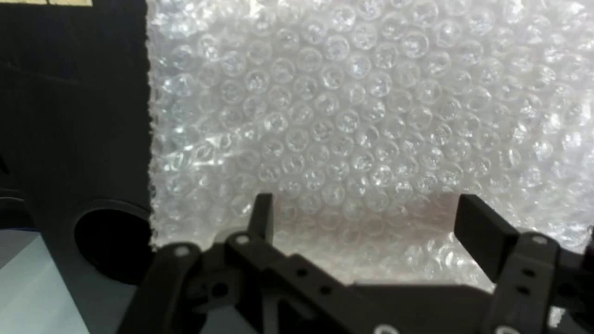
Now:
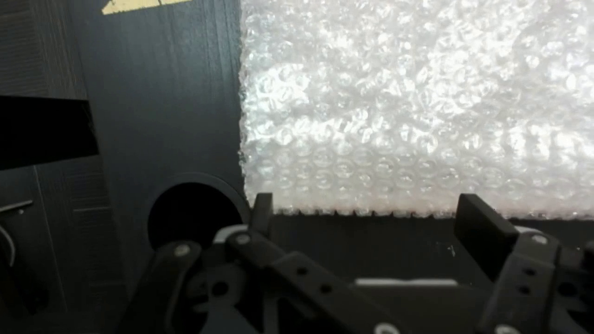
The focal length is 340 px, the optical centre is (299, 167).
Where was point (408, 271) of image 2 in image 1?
hidden
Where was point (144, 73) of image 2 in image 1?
[42, 87]
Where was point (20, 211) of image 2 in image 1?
out of view
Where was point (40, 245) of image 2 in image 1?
out of view
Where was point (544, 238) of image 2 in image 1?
on the gripper
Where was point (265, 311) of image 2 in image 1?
on the gripper
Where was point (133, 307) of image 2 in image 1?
on the gripper
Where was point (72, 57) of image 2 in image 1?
out of view
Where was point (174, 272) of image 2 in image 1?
on the gripper
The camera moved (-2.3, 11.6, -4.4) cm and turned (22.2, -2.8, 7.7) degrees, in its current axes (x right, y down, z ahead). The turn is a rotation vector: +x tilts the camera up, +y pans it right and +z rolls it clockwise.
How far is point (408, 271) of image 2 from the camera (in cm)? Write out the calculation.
In image 1: hidden, so can't triangulate
Depth by eye: about 24.3 cm
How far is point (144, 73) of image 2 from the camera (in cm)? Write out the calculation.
In image 1: (42, 87)
Lens distortion: small
Corrected for the turn = (42, 87) rotated by (-22.2, 2.8, -7.7) degrees = (67, 254)
Shift in y = 254 - 73 = 181 px
Pixels from centre = 254 - 167 = 87 px
Depth = (focal length * move down - pixels from centre * move ahead) / shift = (340 * 11.6 - 87 * (-4.4)) / 181 = (3944 - (-382.8)) / 181 = 4326.8 / 181 = 23.9 cm
